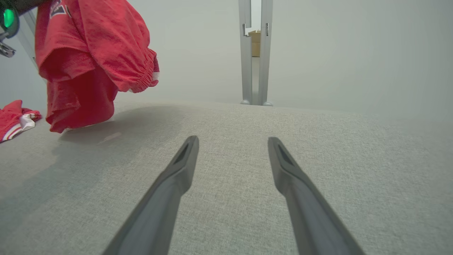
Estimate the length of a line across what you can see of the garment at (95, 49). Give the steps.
Physical span ≈ 13.1 cm
Edges: (38, 67), (149, 34)
Span in pixels = √((149 − 38)² + (67 − 34)²) = 116 px
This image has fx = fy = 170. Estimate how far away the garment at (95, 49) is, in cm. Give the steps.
Distance = focal length × physical span ÷ span in pixels = 170 × 13.1 ÷ 116 = 19.2 cm
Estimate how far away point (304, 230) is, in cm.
6.1
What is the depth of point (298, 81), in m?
0.587
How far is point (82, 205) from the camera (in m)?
0.188
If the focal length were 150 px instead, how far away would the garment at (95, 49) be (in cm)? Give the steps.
Distance = focal length × physical span ÷ span in pixels = 150 × 13.1 ÷ 116 = 16.9 cm
